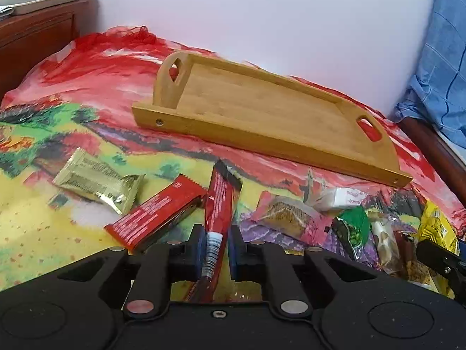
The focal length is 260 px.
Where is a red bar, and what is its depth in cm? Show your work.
Position in the image: (157, 214)
Edges: (148, 198), (168, 228)
Apparent size = √((168 - 148)² + (228 - 198)²) = 36 px
Physical size ≈ 2.7 cm
Distance from the camera = focal length × physical size / apparent size = 260 × 2.7 / 36 = 19.5 cm
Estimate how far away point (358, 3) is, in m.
0.530
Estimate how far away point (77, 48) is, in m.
0.460
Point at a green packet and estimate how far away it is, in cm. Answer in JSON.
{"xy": [352, 230], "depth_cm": 20.7}
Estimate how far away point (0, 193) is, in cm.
17.2
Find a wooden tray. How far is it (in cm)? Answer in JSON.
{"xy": [256, 111], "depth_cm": 35.7}
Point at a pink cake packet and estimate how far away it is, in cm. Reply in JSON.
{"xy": [291, 216], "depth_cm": 20.3}
